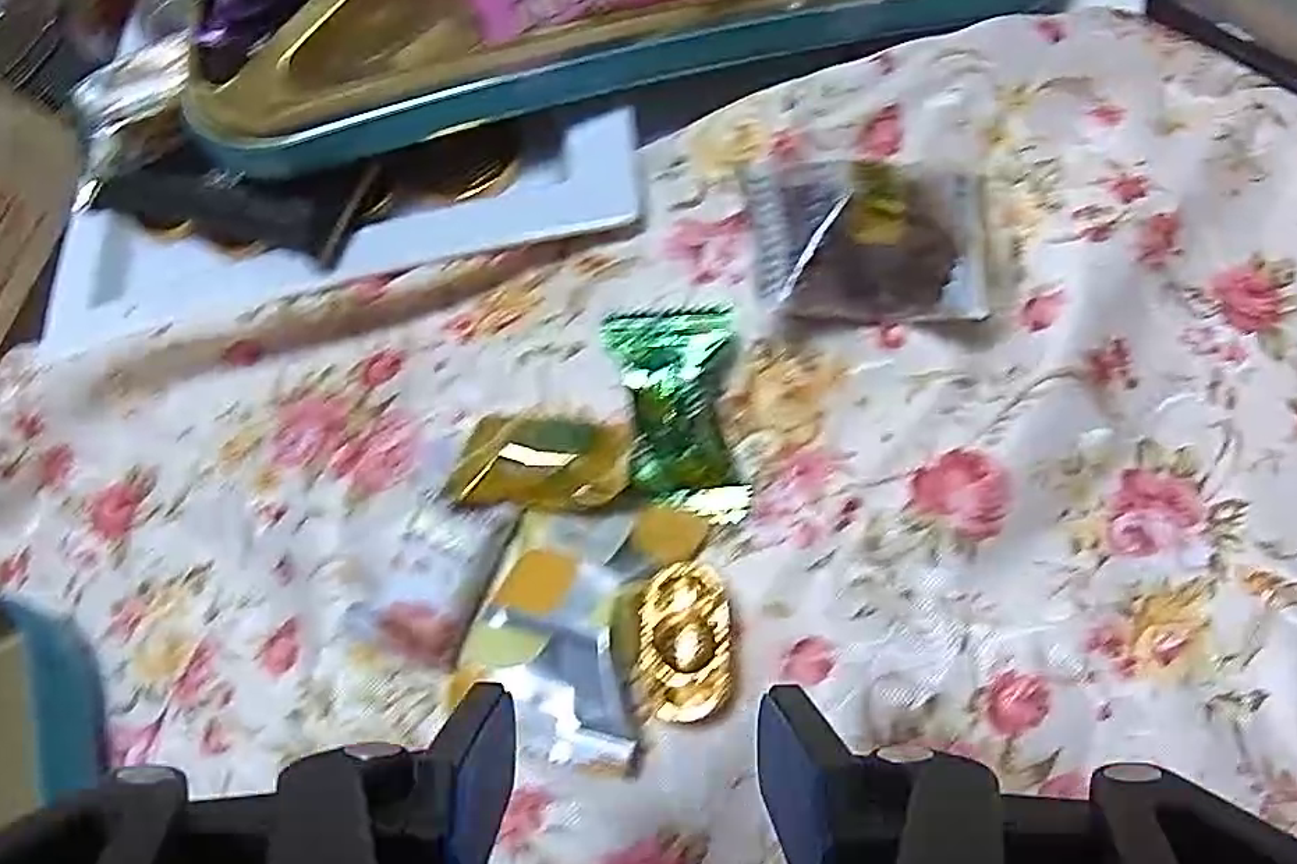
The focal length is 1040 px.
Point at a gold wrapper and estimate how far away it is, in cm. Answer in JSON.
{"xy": [538, 461], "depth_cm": 26.3}
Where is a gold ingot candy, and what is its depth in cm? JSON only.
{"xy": [681, 641], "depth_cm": 24.8}
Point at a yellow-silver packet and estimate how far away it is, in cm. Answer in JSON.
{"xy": [548, 626], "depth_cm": 25.3}
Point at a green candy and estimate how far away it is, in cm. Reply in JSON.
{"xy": [677, 404], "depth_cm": 26.0}
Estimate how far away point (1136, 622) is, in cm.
23.2
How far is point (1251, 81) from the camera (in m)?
0.28
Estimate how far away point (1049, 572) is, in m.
0.24
